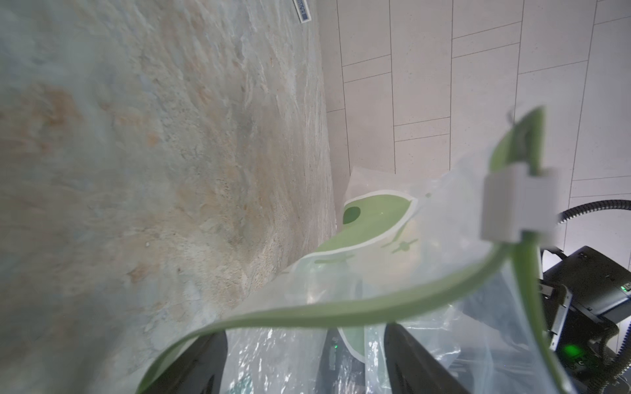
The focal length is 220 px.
### Kindly provide the distance between the surface at x=327, y=84 and the surface at x=100, y=85. Use centimeters. No need to be exact.
57 cm.

### camera to the surface at x=121, y=360 distance pls
Use centimeters. No need to be exact.
9 cm.

### Straight-line distance, the surface at x=249, y=36 to the surface at x=200, y=88? Use centimeters. No need to be exact.
10 cm.

### whether the surface at x=141, y=237 is farther from the viewer than the surface at x=200, y=88
(yes/no)
No.

### how far apart the surface at x=121, y=360 and the surface at x=273, y=95
Use centimeters. No need to be exact.
24 cm.

### How far does the camera sit from the surface at x=273, y=95? Use centimeters. No need to be exact.
24 cm.

### Let me know the depth of the surface at x=249, y=36. Use centimeters. No need to be exact.
20 cm.

